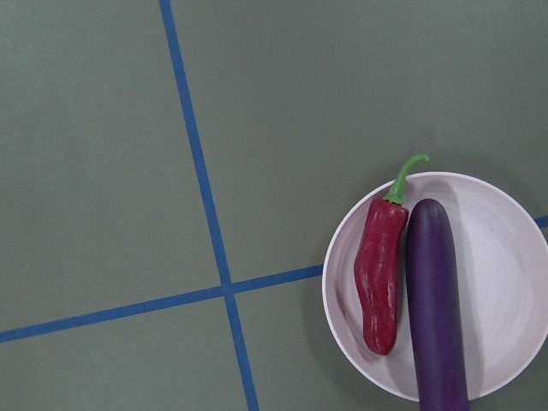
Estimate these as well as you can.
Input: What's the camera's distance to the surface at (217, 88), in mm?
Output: Approximately 360 mm.
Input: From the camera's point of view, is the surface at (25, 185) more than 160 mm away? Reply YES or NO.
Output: YES
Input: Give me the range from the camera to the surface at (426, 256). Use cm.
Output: Roughly 31.5 cm.
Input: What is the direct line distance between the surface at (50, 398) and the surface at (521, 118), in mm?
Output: About 496 mm apart.
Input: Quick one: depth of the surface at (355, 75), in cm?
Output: Approximately 35.6 cm.
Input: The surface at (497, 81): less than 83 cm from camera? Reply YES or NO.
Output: YES
